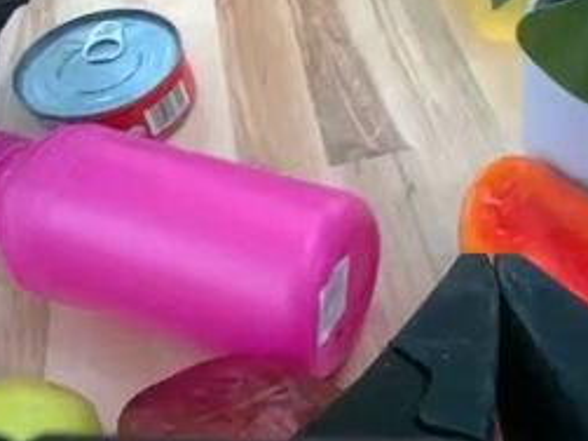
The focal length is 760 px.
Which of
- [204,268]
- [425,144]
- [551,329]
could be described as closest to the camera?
[551,329]

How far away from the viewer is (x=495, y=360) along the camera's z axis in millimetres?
74

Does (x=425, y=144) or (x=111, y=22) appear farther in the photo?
(x=111, y=22)

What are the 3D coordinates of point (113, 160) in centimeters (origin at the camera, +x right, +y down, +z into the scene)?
(-6.7, -2.4, 30.5)

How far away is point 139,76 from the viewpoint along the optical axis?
39.5 centimetres

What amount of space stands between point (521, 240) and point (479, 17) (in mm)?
196

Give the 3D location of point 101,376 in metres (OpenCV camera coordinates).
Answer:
(-0.074, 0.061, 0.326)

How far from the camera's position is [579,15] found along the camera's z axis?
0.608 ft

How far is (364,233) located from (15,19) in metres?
0.322

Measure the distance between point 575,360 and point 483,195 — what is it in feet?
0.746

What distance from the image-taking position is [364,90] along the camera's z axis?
0.407 m

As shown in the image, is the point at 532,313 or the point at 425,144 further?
the point at 425,144

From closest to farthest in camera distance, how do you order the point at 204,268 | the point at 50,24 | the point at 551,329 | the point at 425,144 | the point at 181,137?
the point at 551,329
the point at 204,268
the point at 425,144
the point at 181,137
the point at 50,24

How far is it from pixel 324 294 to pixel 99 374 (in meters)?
0.113

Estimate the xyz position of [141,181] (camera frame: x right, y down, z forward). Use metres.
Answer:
(-0.055, -0.015, 0.295)

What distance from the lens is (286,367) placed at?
0.257 m

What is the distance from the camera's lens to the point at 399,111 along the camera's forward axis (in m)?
0.392

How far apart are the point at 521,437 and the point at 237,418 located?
0.160 meters

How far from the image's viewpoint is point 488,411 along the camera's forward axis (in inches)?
2.50

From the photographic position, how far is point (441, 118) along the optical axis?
0.383 metres

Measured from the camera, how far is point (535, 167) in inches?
11.42

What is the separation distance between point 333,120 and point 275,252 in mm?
148

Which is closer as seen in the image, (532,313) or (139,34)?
(532,313)
